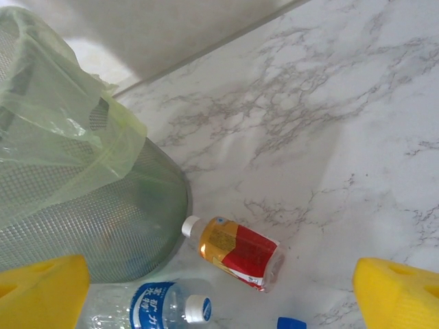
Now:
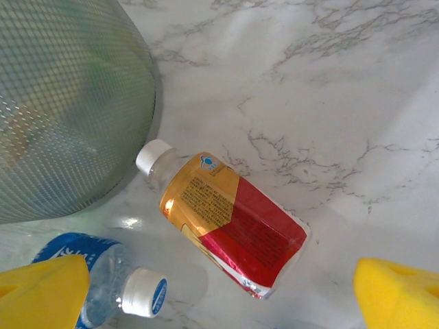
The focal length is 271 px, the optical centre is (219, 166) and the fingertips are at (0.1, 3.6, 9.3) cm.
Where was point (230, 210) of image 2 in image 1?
[234, 241]
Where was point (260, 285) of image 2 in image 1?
[257, 277]
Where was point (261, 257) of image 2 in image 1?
[254, 261]
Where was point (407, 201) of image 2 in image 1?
[342, 219]
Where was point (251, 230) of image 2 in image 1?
[247, 249]
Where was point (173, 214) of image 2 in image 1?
[206, 253]
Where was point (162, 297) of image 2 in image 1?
[209, 310]
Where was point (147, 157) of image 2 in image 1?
[187, 226]
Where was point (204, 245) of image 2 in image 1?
[225, 265]
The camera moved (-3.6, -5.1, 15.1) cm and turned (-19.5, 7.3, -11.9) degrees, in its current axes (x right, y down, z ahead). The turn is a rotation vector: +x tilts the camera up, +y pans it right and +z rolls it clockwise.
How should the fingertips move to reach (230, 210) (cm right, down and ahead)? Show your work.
Match in image 1: (234, 241)
Lens distortion: small
With the camera's turn undone = (234, 241) rotated by (19.5, -7.3, 11.9) degrees = (194, 145)
Parallax in y = 145 - 210 = -65 px
Pixels from centre = 145 - 166 = -21 px
Depth = (focal length * move down - pixels from centre * move ahead) / parallax = (271 * (-5.1) - (-21) * 15.1) / (-65) = (-1382.1 - (-317.1)) / (-65) = -1065 / (-65) = 16.4 cm
Right of the camera = (x - centre x) * depth / focal length = (230 - 219) * 16.4 / 271 = 0.7 cm
Down from the camera = (y - centre y) * depth / focal length = (210 - 166) * 16.4 / 271 = 2.7 cm
Offset = (right, down, depth) - fingertips = (0.7, 2.7, 16.4) - (0.1, 3.6, 9.3) = (0.6, -0.9, 7.1) cm
Between the fingers? no
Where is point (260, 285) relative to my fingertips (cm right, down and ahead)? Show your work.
Match in image 1: (257, 277)
Lens distortion: small
With the camera's turn undone = (257, 277) rotated by (19.5, -7.3, 11.9) degrees = (208, 181)
Parallax in y = 181 - 285 = -104 px
Pixels from centre = 181 - 166 = 15 px
Depth = (focal length * move down - pixels from centre * move ahead) / parallax = (271 * (-5.1) - 15 * 15.1) / (-104) = (-1382.1 - 226.5) / (-104) = -1608.6 / (-104) = 15.5 cm
Right of the camera = (x - centre x) * depth / focal length = (260 - 219) * 15.5 / 271 = 2.3 cm
Down from the camera = (y - centre y) * depth / focal length = (285 - 166) * 15.5 / 271 = 6.8 cm
Offset = (right, down, depth) - fingertips = (2.3, 6.8, 15.5) - (0.1, 3.6, 9.3) = (2.2, 3.2, 6.2) cm
Between the fingers? no
